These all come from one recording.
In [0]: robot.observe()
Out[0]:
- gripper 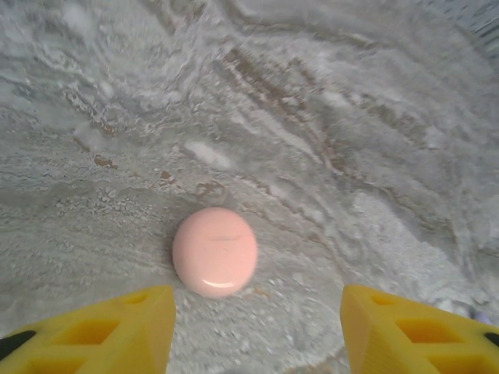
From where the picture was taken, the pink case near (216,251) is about 16.2 cm away.
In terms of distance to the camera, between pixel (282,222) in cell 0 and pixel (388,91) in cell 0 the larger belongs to pixel (388,91) in cell 0.
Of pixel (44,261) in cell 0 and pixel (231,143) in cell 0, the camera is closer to pixel (44,261) in cell 0.
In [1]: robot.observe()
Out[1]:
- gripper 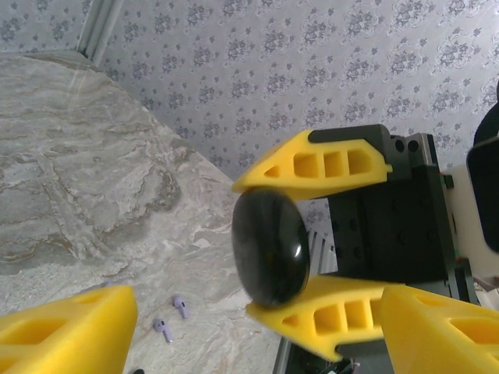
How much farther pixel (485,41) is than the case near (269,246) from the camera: 44.7 cm.
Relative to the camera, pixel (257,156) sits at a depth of 79.2 cm.
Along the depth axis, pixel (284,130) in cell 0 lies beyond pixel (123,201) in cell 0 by 8.0 cm.
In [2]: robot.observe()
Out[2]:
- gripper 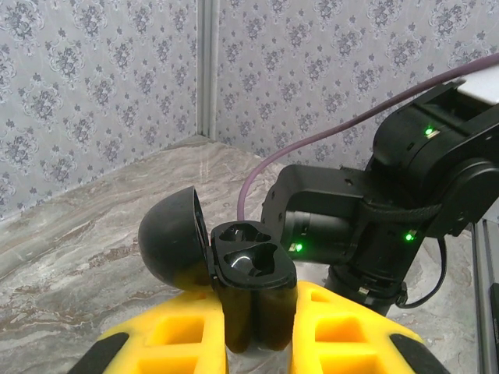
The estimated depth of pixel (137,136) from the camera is 74.0 cm.
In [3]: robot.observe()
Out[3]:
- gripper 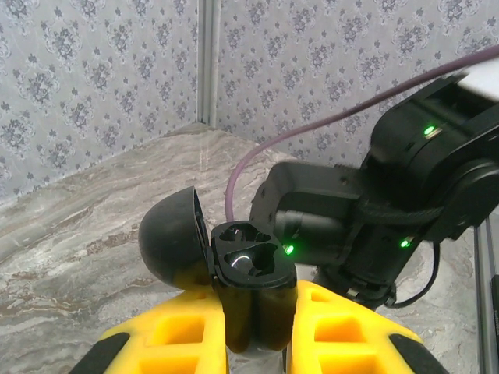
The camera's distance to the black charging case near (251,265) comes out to 8.3 cm.
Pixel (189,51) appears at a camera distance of 79.4 cm.
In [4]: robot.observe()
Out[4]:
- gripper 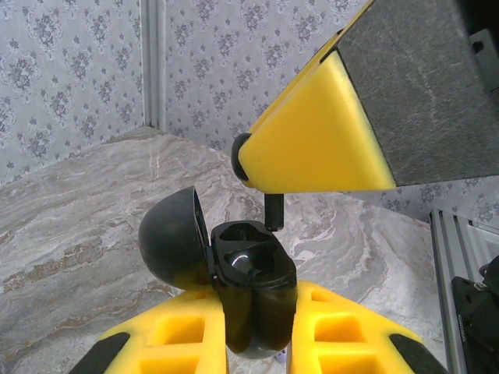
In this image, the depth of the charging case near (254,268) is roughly 8.4 cm.
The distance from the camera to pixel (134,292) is 38.1 cm.
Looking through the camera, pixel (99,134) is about 70.9 cm away.
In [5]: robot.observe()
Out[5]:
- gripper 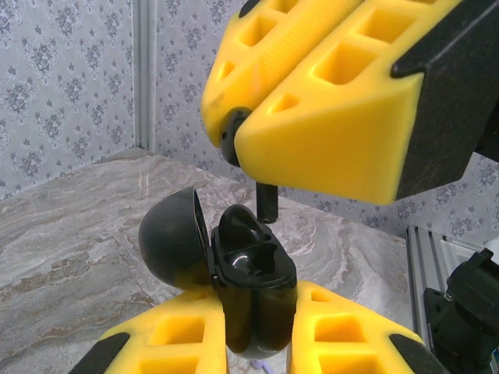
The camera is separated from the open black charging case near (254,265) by 8.2 cm.
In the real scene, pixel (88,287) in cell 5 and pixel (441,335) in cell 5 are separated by 47.4 cm, point to point.
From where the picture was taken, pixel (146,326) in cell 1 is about 39.4 cm away.
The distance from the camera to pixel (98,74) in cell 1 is 71.0 cm.
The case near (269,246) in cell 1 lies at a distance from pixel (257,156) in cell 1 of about 69.8 cm.
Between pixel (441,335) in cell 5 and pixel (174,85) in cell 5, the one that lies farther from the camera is pixel (174,85) in cell 5.
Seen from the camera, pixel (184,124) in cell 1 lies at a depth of 81.5 cm.
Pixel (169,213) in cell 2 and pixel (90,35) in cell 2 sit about 61.6 cm from each other.
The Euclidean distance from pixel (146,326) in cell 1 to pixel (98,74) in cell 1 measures 58.5 cm.
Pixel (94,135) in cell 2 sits 63.6 cm from the camera.
